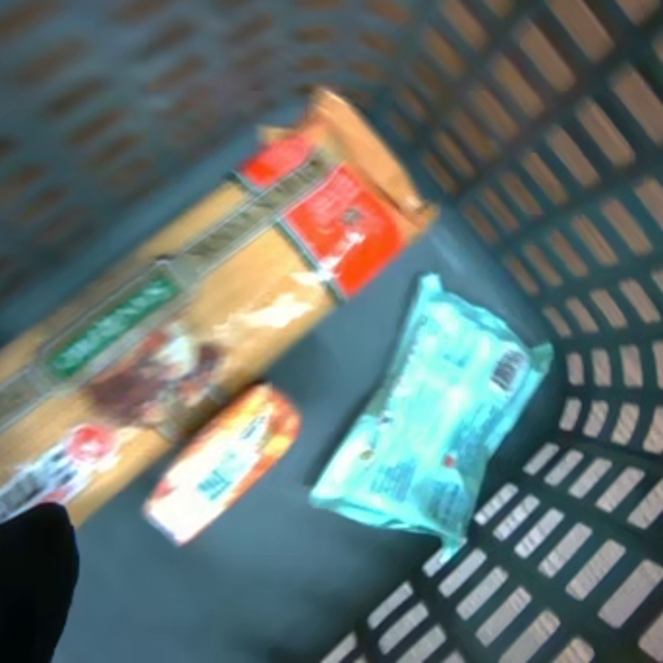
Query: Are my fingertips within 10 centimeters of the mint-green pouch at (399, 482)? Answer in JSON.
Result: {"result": false}
